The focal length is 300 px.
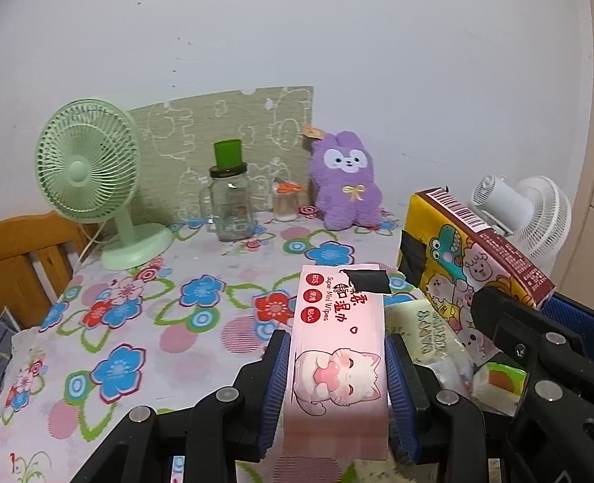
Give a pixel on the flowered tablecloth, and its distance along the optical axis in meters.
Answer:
(137, 326), 0.366 meters

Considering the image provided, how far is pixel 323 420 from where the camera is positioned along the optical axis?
0.09 metres

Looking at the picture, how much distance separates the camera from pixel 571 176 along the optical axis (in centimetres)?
75.5

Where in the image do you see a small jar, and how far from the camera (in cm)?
(285, 202), 61.6 cm

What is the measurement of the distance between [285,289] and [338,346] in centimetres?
31.4

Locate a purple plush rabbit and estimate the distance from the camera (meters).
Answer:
[346, 180], 0.568 meters

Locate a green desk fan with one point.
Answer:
(89,175)

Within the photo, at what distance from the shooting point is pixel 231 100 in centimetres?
57.9

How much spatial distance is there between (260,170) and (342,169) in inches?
7.57

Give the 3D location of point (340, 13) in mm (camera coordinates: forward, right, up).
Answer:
(512, 75, 506)

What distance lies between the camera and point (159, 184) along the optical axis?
0.63 m

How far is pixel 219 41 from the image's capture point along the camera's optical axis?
51.2 cm

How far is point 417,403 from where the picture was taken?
68 mm

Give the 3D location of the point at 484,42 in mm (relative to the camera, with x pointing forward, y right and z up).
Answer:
(552, 475, 554)

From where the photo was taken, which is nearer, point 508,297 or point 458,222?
point 508,297

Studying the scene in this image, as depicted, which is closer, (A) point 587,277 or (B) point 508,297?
(B) point 508,297

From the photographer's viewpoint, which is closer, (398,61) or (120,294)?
(120,294)

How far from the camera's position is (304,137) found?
2.101 feet

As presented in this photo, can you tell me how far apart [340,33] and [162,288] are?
616 millimetres

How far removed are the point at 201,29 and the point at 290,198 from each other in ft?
1.40

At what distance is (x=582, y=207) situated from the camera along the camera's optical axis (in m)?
0.74
